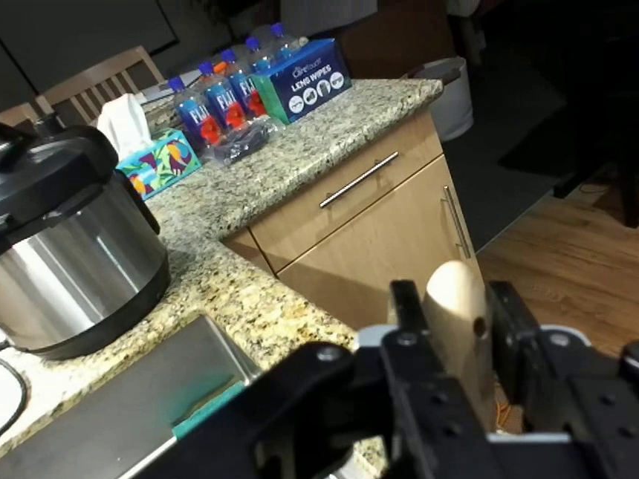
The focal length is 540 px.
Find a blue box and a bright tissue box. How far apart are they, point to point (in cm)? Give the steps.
Blue box: at (309, 79), depth ≈ 120.8 cm
Bright tissue box: at (157, 165), depth ≈ 116.4 cm
Gap across the image ≈ 37.9 cm
Depth gap = 120.8 - 116.4 = 4.4 cm
Straight-line distance = √(gap across the image² + depth gap²) = √(37.9² + 4.4²) = 38.2 cm
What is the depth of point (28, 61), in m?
3.778
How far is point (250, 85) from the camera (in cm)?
126.6
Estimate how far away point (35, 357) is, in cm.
75.7
